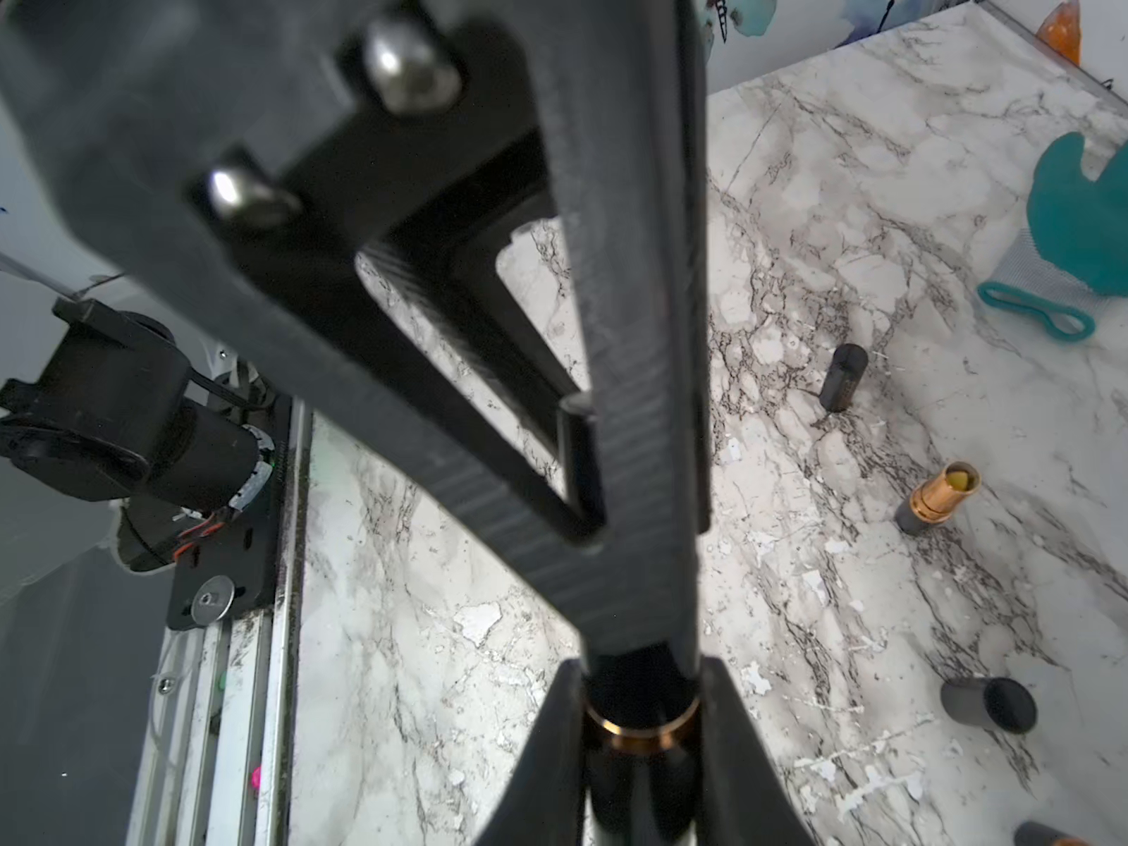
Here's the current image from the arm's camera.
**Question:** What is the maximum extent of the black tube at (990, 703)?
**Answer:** Approximately 0.04m.

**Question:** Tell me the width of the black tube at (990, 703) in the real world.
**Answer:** Approximately 0.02m.

